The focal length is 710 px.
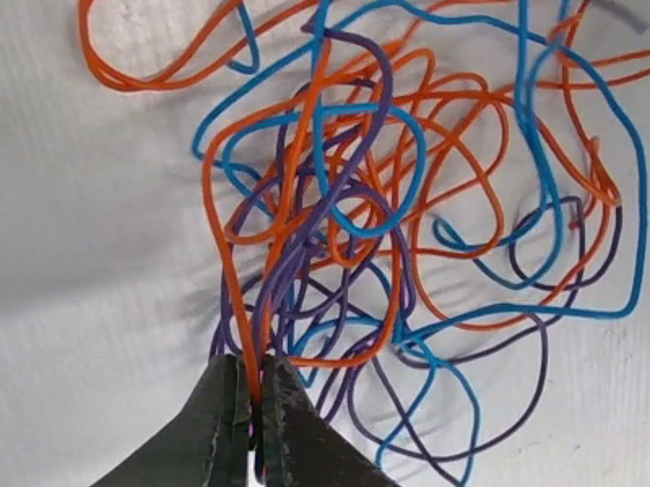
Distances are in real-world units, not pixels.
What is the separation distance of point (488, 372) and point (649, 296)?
0.067 m

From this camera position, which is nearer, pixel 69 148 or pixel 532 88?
pixel 69 148

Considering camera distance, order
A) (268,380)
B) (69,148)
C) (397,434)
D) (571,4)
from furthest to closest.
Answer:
1. (397,434)
2. (571,4)
3. (69,148)
4. (268,380)

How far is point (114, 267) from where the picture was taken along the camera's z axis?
176 millimetres

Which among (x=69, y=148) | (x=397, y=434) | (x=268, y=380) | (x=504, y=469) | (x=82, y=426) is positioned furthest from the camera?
(x=504, y=469)

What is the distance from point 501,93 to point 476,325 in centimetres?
7.0

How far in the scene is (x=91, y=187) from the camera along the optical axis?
0.549ft

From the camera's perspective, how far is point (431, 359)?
0.225 meters

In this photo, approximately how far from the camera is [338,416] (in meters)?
0.219

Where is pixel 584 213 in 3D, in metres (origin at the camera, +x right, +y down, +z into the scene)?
(0.082, -0.009, 0.232)

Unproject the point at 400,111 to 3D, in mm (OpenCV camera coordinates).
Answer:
(19, -34, 186)

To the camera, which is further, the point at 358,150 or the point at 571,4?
the point at 571,4

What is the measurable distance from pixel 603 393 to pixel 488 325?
69 millimetres

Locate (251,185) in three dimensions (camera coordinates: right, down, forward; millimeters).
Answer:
(-19, -15, 182)

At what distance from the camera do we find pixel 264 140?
7.10 inches

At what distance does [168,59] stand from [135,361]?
0.079 metres

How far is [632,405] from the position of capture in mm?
271

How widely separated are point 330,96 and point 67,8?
0.066m

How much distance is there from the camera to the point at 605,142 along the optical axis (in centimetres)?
22.7

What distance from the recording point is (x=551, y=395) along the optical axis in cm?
25.3

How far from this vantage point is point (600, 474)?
0.910 ft
